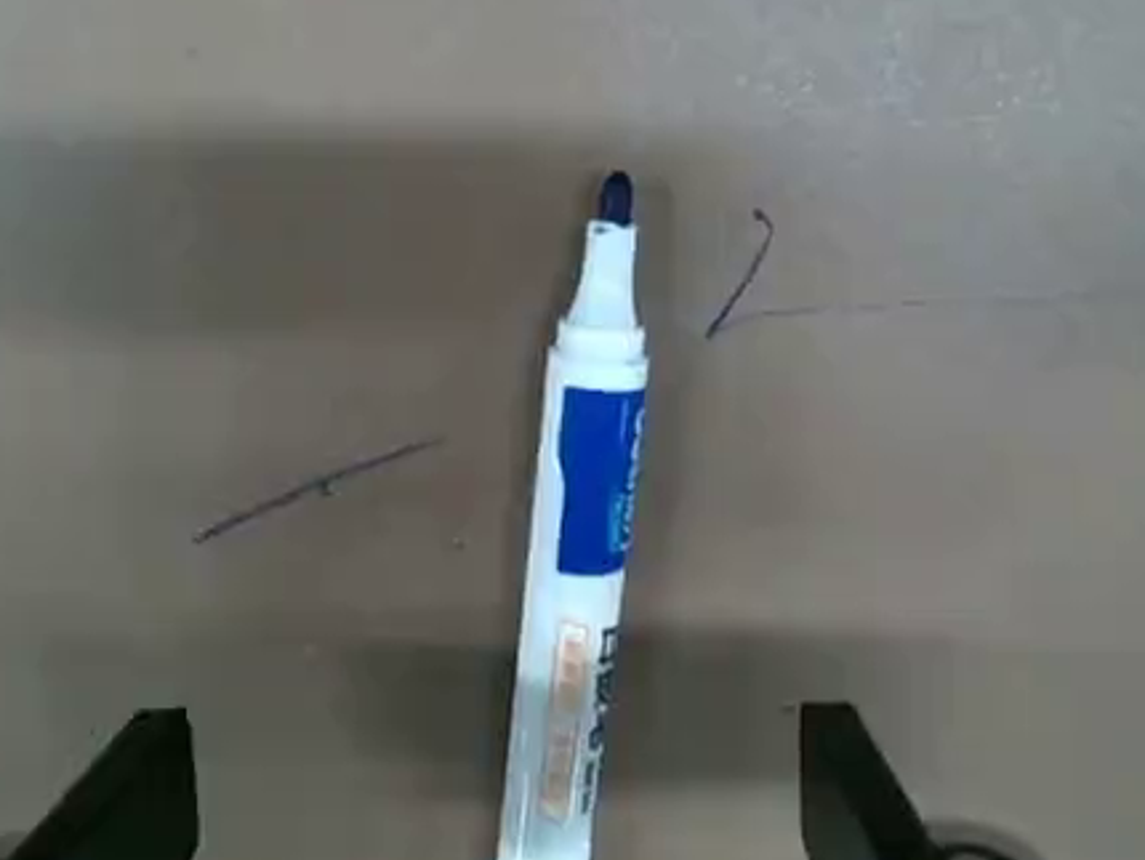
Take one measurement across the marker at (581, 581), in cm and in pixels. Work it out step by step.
Real span ≈ 1.4 cm
Opposite edges: (527, 576), (622, 585)
Span in pixels = sqrt((622 - 527)^2 + (585 - 576)^2) = 95 px
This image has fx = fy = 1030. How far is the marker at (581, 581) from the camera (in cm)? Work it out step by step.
Distance = focal length * real span / span in pixels = 1030 * 1.4 / 95 = 15.2 cm
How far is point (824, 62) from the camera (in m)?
0.149
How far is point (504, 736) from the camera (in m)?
0.173
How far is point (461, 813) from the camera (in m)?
0.176
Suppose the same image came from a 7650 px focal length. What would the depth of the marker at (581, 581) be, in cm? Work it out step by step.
Distance = focal length * real span / span in pixels = 7650 * 1.4 / 95 = 112.7 cm
